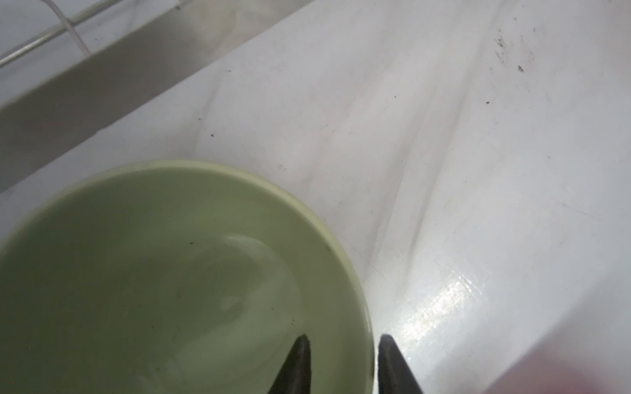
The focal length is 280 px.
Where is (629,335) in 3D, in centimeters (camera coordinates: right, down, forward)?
(18.9, 7.8, 15.0)

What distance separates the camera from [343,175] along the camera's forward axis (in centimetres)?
15.2

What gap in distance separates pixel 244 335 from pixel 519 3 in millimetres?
234

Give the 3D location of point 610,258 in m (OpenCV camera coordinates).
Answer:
(0.179, 0.035, 0.152)

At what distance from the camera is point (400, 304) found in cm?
15.0

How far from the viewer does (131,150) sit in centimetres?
15.1

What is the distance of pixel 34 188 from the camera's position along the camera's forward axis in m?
0.149

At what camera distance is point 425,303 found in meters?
0.150

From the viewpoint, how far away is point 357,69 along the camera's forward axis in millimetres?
154

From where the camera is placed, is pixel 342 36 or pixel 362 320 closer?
pixel 362 320

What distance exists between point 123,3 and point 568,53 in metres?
0.254

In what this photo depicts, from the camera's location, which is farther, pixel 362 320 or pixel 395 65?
pixel 395 65

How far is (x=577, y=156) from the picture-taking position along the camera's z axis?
15.4cm

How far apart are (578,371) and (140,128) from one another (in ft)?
0.889

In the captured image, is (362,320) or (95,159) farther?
(95,159)

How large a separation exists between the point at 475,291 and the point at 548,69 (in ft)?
0.438

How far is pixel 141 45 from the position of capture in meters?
0.152

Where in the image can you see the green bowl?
(143, 296)
